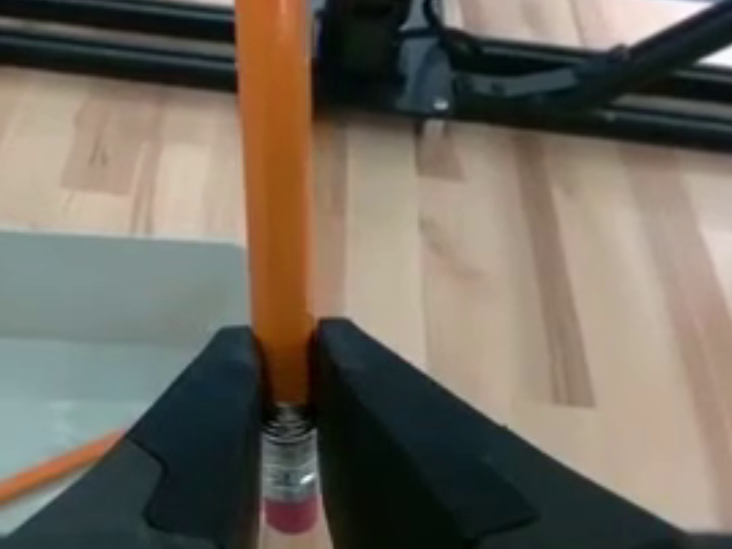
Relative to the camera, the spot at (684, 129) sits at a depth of 0.633 meters.
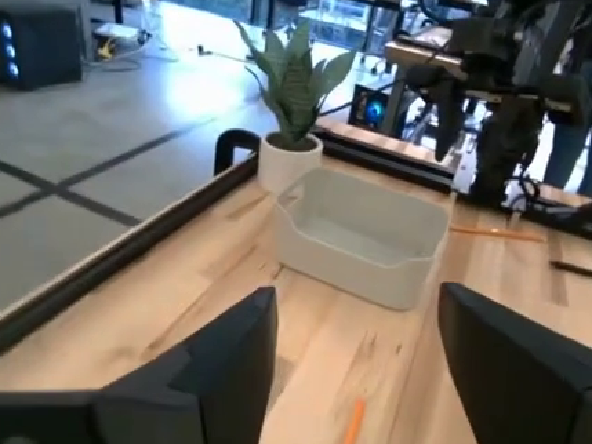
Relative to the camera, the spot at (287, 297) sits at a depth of 0.503 meters.
